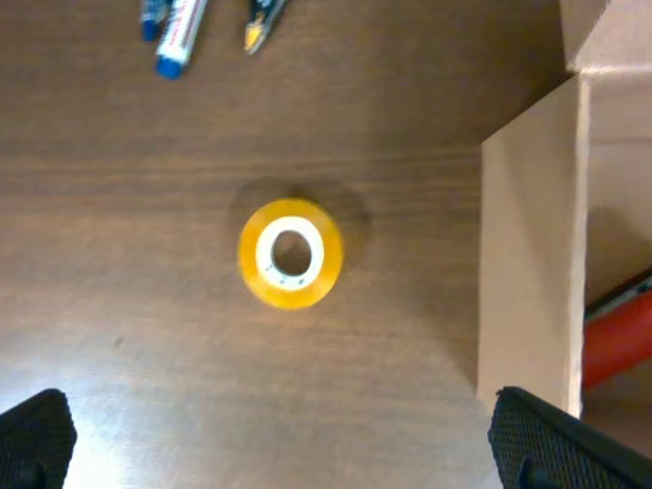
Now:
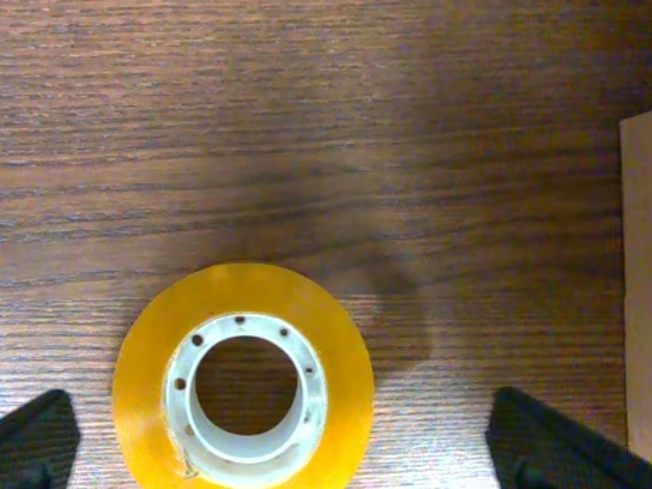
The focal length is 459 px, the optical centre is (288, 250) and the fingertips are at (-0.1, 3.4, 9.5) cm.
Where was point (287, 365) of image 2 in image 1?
[310, 249]
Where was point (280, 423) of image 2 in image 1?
[304, 270]
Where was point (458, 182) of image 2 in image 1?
[397, 170]
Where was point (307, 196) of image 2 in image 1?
[324, 174]
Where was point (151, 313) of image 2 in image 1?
[253, 219]
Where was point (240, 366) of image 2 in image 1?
[289, 249]
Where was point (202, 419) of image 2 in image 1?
[272, 262]
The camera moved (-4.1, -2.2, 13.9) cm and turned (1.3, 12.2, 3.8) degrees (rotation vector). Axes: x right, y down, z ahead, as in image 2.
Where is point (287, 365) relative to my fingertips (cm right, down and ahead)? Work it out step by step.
Same point in image 1: (310, 249)
Lens distortion: small
Without the rotation = (310, 249) rotated by (-1.3, -12.2, -3.8) degrees = (212, 261)
Shift in y = 261 − 365 = -104 px
Pixels from centre = 261 − 250 = 11 px
Depth = (focal length × move down − pixels from centre × move ahead) ÷ shift = (459 × (-2.2) − 11 × 13.9) ÷ (-104) = (-1009.8 − 152.9) ÷ (-104) = -1162.7 ÷ (-104) = 11.2 cm
Right of the camera = (x − centre x) × depth ÷ focal length = (287 − 288) × 11.2 ÷ 459 = 0.0 cm
Down from the camera = (y − centre y) × depth ÷ focal length = (365 − 250) × 11.2 ÷ 459 = 2.8 cm
From the fingertips = (right, down, depth) − fingertips = (0.0, 2.8, 11.2) − (-0.1, 3.4, 9.5) = (0.1, -0.6, 1.7) cm
Would closing now pinch that exact spot? no
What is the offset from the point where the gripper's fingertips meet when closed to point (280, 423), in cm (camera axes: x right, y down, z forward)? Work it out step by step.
Same point in image 1: (304, 270)
Lens distortion: small
Without the rotation = (304, 270) rotated by (-1.3, -12.2, -3.8) degrees = (207, 283)
Shift in y = 283 − 423 = -140 px
Pixels from centre = 283 − 250 = 33 px
Depth = (focal length × move down − pixels from centre × move ahead) ÷ shift = (459 × (-2.2) − 33 × 13.9) ÷ (-140) = (-1009.8 − 458.7) ÷ (-140) = -1468.5 ÷ (-140) = 10.5 cm
Right of the camera = (x − centre x) × depth ÷ focal length = (280 − 288) × 10.5 ÷ 459 = -0.2 cm
Down from the camera = (y − centre y) × depth ÷ focal length = (423 − 250) × 10.5 ÷ 459 = 4.0 cm
From the fingertips = (right, down, depth) − fingertips = (-0.2, 4.0, 10.5) − (-0.1, 3.4, 9.5) = (-0.1, 0.6, 1.0) cm
Would closing now pinch that exact spot? maybe
